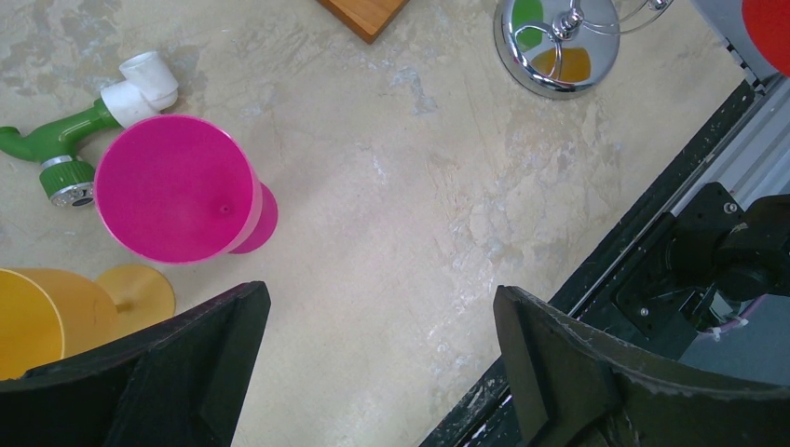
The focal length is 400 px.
Does the yellow cup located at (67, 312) fall inside the left half of the frame? Answer: Yes
In the unaltered camera image, is the yellow cup to the right or left of the gripper? Answer: Left
